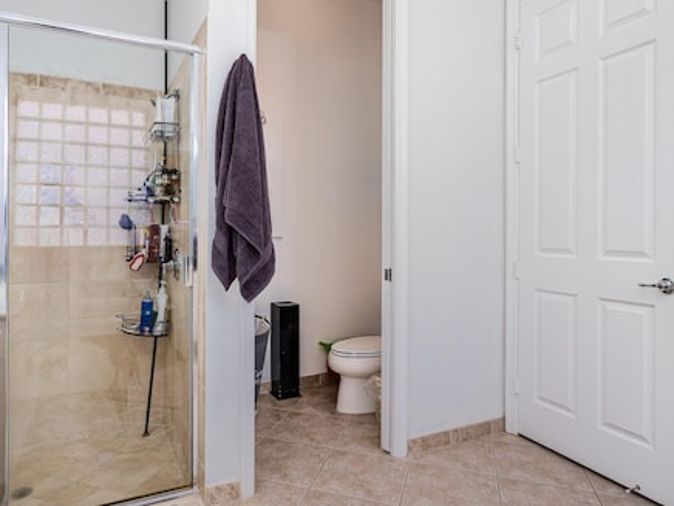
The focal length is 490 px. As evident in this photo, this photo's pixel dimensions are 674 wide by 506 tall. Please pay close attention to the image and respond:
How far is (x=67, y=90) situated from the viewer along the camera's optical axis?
1.91 meters

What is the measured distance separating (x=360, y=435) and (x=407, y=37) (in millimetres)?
2021

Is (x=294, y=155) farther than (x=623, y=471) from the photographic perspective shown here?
Yes

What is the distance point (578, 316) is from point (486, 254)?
1.72ft

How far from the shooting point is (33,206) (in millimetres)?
1833

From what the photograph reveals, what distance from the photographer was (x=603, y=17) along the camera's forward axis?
2155 mm

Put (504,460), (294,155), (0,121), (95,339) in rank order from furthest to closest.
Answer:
(294,155) > (504,460) > (95,339) > (0,121)

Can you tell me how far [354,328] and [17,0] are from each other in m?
2.84

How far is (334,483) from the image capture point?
2131 mm

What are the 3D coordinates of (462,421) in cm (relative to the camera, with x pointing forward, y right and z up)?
(260, 64, -86)

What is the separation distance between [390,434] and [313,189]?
5.48ft

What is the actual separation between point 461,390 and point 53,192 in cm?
212

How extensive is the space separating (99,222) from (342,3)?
241 centimetres

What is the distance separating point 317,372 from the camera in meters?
3.43

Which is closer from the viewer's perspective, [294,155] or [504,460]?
[504,460]

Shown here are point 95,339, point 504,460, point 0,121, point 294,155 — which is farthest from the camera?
point 294,155

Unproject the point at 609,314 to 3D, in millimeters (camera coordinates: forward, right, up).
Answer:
(2200, 1175, -263)

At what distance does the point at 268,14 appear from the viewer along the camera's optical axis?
3.13 metres

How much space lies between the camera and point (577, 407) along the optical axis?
234 centimetres

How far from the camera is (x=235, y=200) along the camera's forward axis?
1.80 m

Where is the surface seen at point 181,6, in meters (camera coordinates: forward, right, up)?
(2.39, -0.79, 1.25)

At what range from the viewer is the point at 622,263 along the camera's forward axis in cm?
214
